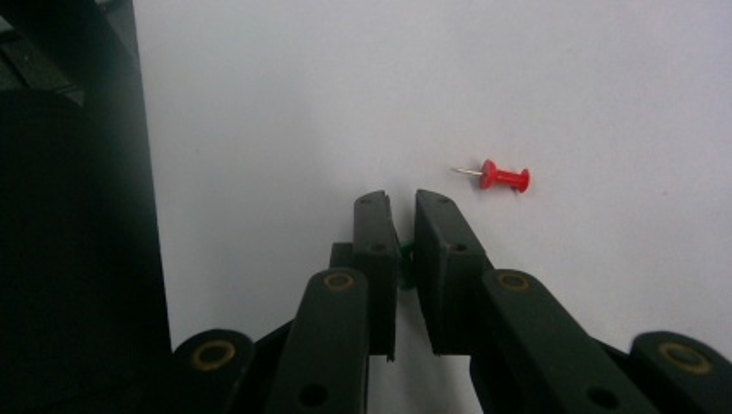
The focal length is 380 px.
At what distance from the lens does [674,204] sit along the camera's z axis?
0.110m

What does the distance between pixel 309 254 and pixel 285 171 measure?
2.5 centimetres

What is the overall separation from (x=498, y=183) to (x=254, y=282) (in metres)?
0.075

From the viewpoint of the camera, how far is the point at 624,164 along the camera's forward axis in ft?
0.372

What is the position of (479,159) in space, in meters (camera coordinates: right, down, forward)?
(0.035, -0.015, 0.117)

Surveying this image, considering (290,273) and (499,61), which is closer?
(290,273)

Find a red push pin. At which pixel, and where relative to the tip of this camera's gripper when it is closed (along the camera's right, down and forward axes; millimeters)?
(504, 178), offset (32, -15, -2)

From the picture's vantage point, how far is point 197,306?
0.099 meters

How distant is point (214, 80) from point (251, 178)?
48 mm

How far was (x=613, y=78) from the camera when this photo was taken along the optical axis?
12.0 cm

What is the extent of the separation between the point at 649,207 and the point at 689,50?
5.6 centimetres

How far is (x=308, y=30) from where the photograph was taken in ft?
0.435

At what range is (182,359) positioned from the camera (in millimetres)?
52

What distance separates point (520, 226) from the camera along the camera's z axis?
0.111 metres

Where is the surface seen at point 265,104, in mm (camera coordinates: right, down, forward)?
(-34, -35, 127)

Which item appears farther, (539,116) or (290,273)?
(539,116)

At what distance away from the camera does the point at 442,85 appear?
0.124 meters
